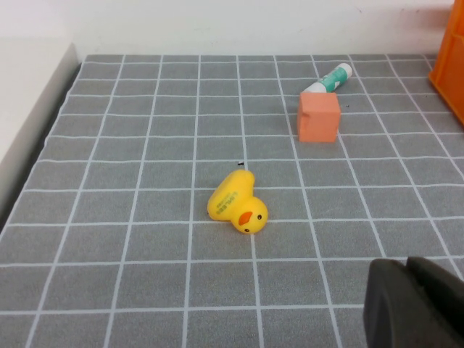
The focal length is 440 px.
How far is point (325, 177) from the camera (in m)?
0.403
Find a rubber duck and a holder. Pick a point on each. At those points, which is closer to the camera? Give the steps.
Rubber duck: pixel (237, 205), depth: about 33.3 cm
Holder: pixel (453, 61), depth: about 48.2 cm
Depths: 33.3 < 48.2
Closer: rubber duck
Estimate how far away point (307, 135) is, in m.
0.440
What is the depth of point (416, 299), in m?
0.088
